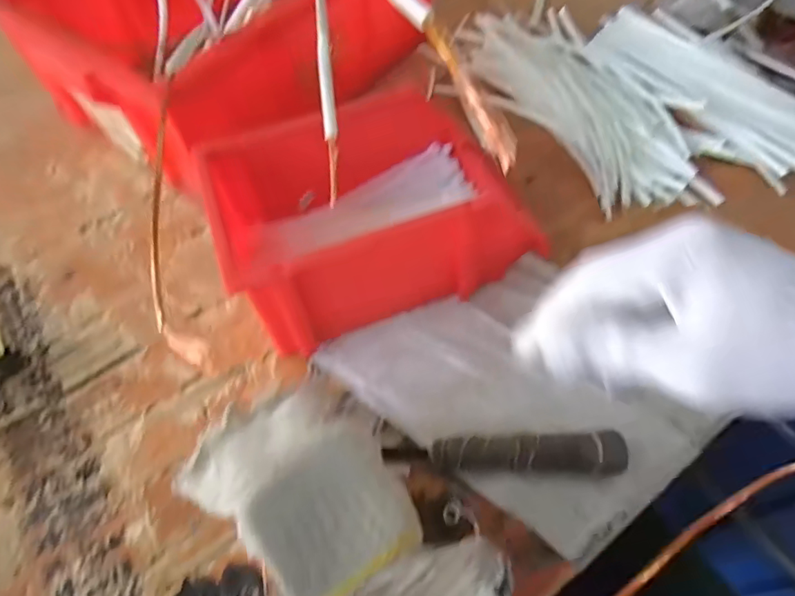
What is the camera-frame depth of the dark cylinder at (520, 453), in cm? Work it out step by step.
Edge pixels: (382, 453), (628, 453)
True span across the view ≈ 17.1 cm
Span in the image = 628 - 382 = 246 px
Focal length ≈ 530 px
Depth = focal length * true span / span in the image = 530 * 17.1 / 246 = 36.8 cm
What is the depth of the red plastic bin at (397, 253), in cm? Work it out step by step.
Edge pixels: (222, 281), (503, 177)
True span across the view ≈ 25.3 cm
Span in the image = sqrt((503 - 222)^2 + (281 - 177)^2) = 300 px
Depth = focal length * true span / span in the image = 530 * 25.3 / 300 = 44.7 cm
